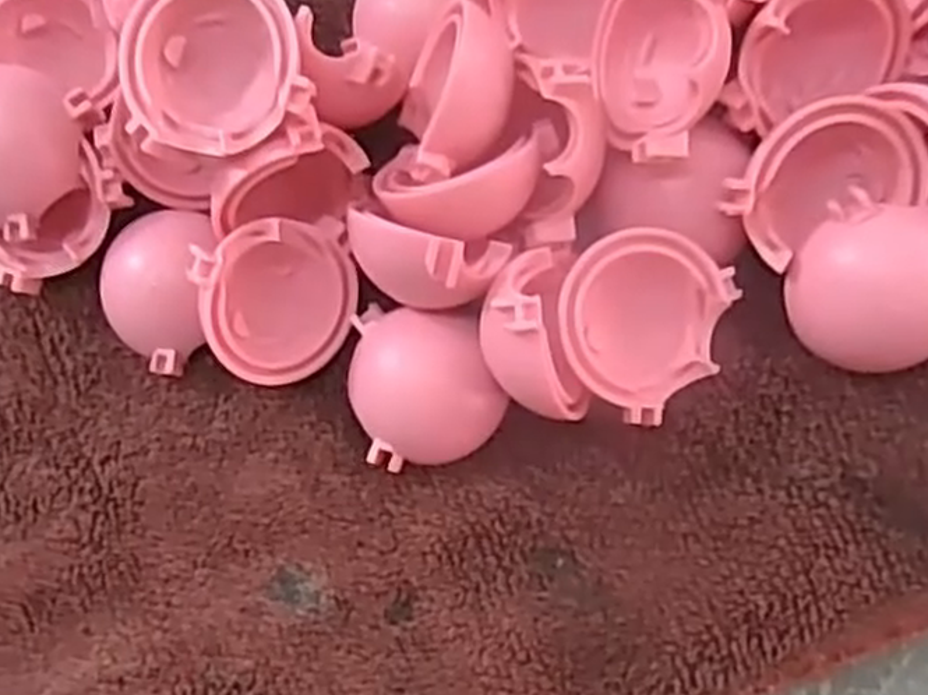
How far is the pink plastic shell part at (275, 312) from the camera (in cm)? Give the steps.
Endpoints: (275, 217), (275, 386)
Actual span: about 3.0 cm
Span in pixels = 386 - 217 = 169 px
Focal length: about 1030 px
Depth = focal length * actual span / span in pixels = 1030 * 3.0 / 169 = 18.3 cm
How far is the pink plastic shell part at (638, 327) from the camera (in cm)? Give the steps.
Endpoints: (648, 228), (649, 426)
Actual span: about 3.4 cm
Span in pixels = sqrt((649 - 648)^2 + (426 - 228)^2) = 198 px
Depth = focal length * actual span / span in pixels = 1030 * 3.4 / 198 = 17.7 cm
